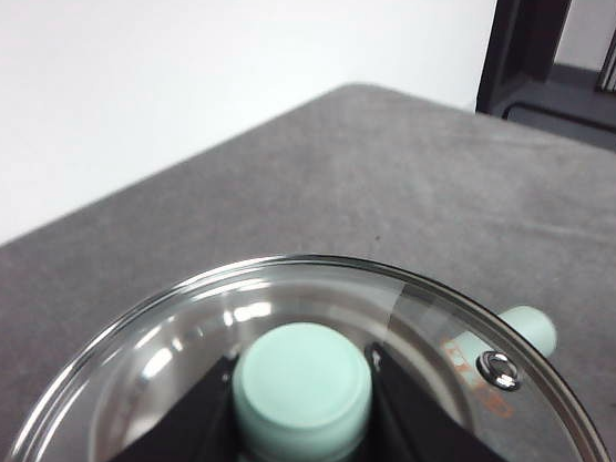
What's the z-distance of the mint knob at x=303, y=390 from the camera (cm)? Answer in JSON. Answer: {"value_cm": 10.4}
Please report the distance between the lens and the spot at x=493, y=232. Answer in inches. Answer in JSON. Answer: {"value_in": 21.4}
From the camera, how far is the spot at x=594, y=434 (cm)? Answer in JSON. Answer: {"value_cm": 13.7}
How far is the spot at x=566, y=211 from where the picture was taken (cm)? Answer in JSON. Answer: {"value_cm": 57.7}
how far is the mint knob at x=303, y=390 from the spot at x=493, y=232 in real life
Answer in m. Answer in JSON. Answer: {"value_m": 0.484}
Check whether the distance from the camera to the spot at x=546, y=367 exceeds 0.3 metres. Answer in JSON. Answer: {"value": false}
